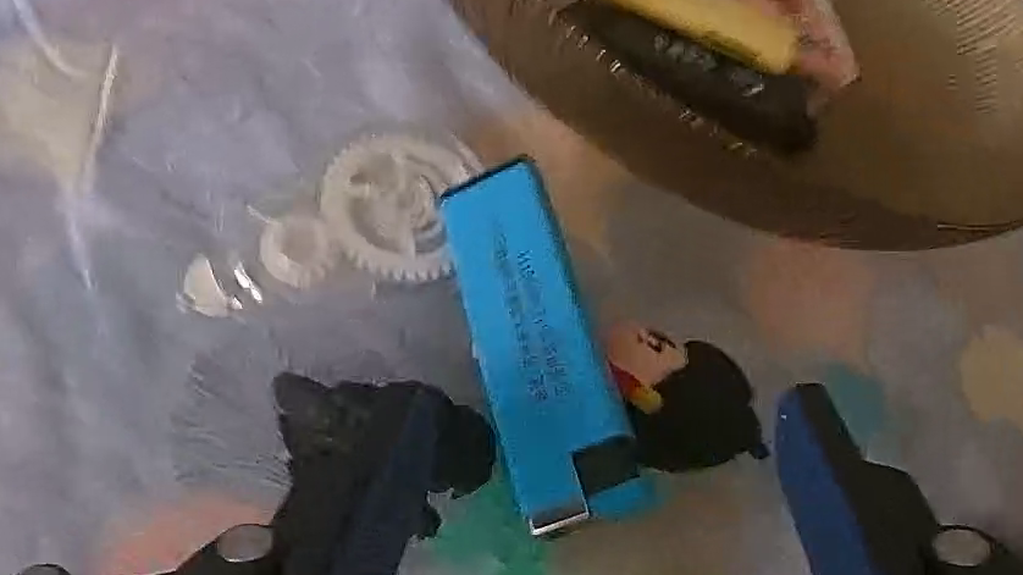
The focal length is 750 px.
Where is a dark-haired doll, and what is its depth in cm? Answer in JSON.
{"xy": [690, 402], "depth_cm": 15.9}
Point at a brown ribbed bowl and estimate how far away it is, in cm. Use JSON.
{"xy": [947, 143], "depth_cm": 25.6}
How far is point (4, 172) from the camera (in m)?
0.14
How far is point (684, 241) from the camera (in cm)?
21.9
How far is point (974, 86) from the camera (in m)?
0.27
